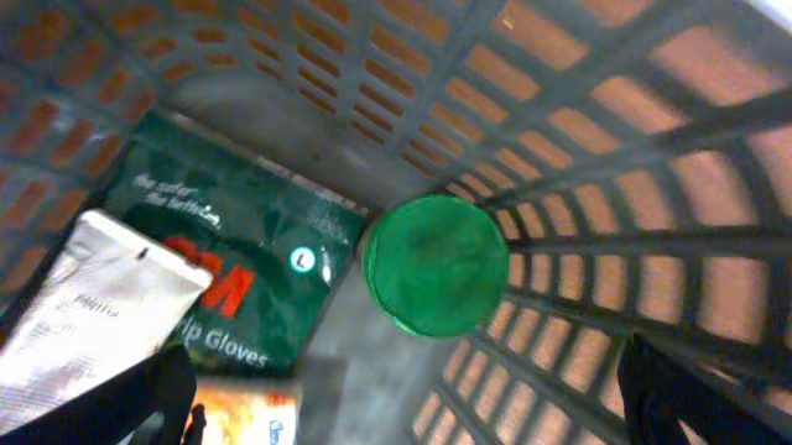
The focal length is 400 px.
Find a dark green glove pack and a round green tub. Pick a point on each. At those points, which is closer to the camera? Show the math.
Dark green glove pack: pixel (236, 258), depth: about 23.2 cm
Round green tub: pixel (433, 267), depth: about 18.9 cm
Compare the depths: 18.9 < 23.2
Answer: round green tub
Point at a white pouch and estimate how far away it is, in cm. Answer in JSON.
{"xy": [104, 308], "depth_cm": 20.5}
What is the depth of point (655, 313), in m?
0.143
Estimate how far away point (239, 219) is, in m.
0.233
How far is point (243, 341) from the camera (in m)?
0.232
